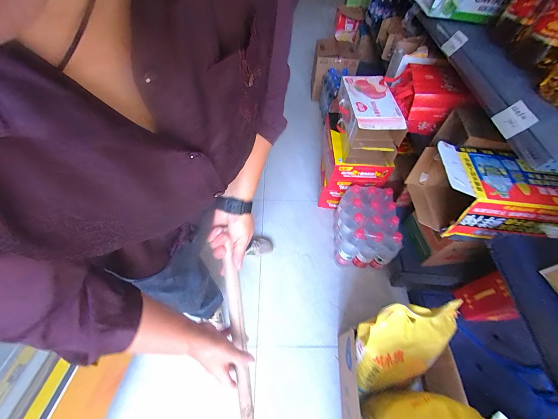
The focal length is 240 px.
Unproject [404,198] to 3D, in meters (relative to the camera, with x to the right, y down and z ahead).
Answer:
(0.666, -0.059, 1.274)

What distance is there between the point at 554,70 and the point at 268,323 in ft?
4.557

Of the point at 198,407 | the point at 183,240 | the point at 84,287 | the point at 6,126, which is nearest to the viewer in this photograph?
the point at 6,126

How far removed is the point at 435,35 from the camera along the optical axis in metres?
1.094

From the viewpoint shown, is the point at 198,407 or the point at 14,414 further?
the point at 198,407

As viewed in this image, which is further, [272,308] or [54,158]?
[272,308]

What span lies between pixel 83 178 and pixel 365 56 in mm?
2854

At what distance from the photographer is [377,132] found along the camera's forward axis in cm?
114.3

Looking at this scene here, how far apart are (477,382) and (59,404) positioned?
1524mm

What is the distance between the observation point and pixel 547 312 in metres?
0.615

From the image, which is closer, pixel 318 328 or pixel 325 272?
pixel 318 328

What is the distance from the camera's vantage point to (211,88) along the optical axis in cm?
21.0

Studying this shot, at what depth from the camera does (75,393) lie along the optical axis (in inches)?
27.03

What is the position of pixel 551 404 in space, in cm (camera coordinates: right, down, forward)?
(101.4, 72.5, 89.7)

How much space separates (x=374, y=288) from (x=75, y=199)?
1316 millimetres

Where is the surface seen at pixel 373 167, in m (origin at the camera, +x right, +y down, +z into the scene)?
(0.472, -0.211, 1.196)

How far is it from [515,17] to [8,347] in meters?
1.934

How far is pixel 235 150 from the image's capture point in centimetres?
27.1

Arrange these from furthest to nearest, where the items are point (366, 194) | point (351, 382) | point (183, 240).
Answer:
point (366, 194) > point (351, 382) > point (183, 240)

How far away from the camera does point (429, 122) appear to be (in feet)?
3.671

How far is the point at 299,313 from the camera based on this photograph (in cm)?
115.1

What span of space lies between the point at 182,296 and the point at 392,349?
657 mm

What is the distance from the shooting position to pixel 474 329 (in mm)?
1087
